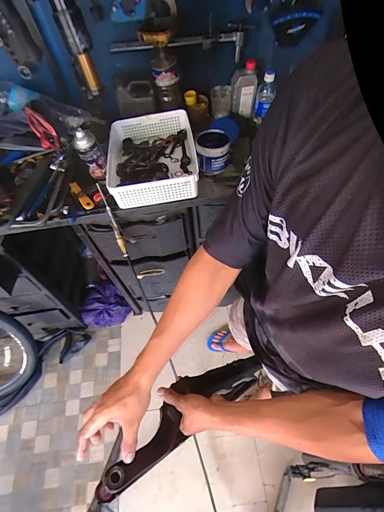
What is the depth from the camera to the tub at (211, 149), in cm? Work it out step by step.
Edge pixels: (213, 129), (213, 175)
Real size across the line of sight ≈ 14.2 cm
Apparent size = 175 − 129 = 46 px
Focal length ≈ 270 px
Depth = focal length × real size / apparent size = 270 × 14.2 / 46 = 83.3 cm
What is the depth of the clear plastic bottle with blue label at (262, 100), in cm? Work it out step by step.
Edge pixels: (274, 72), (254, 121)
Real size across the line of sight ≈ 17.9 cm
Apparent size = √((274 − 254)² + (121 − 72)²) = 53 px
Depth = focal length × real size / apparent size = 270 × 17.9 / 53 = 91.2 cm
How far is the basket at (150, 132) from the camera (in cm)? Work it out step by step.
Edge pixels: (153, 113), (153, 205)
Real size across the line of sight ≈ 27.6 cm
Apparent size = 205 − 113 = 92 px
Depth = focal length × real size / apparent size = 270 × 27.6 / 92 = 81.0 cm
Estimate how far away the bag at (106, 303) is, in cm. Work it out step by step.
Edge pixels: (92, 288), (119, 324)
Real size across the line of sight ≈ 25.1 cm
Apparent size = √((119 − 92)² + (324 − 288)²) = 45 px
Depth = focal length × real size / apparent size = 270 × 25.1 / 45 = 150.6 cm
